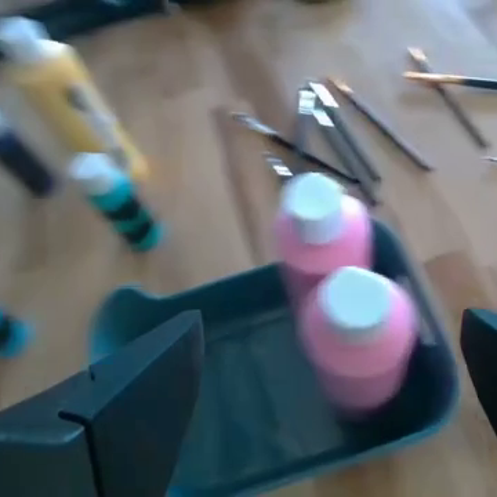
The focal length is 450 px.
[INFO] alignment offset from the tool axis to the white cap at column 312, row 195: Left 0.005 meters / up 0.007 meters
[INFO] tool tip to the pink bottle at column 325, row 228: 0.095 meters
[INFO] tool tip to the white cap at column 312, row 195 along axis: 0.100 meters
